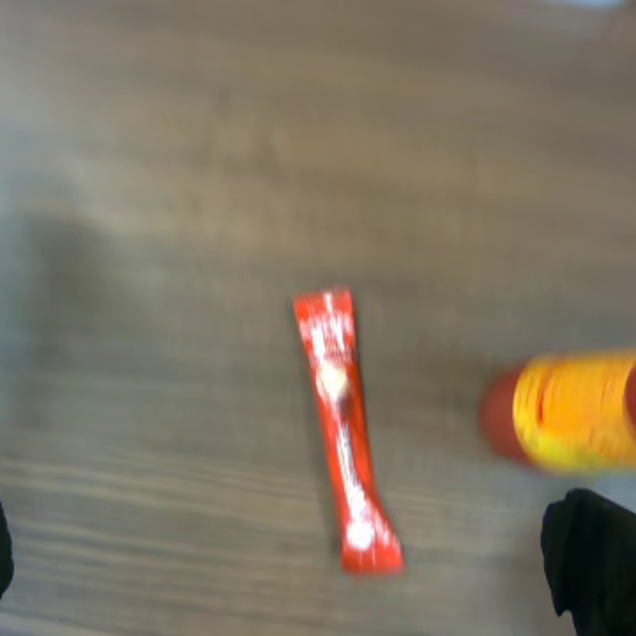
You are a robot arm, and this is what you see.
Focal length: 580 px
### If the camera pans left, does the bottle @ (615, 408) leave the frame earlier or later than whatever is at the centre right now?
earlier

### If the gripper and the bottle @ (615, 408) were listed in the camera's left-to-right order, would the bottle @ (615, 408) come first?
no

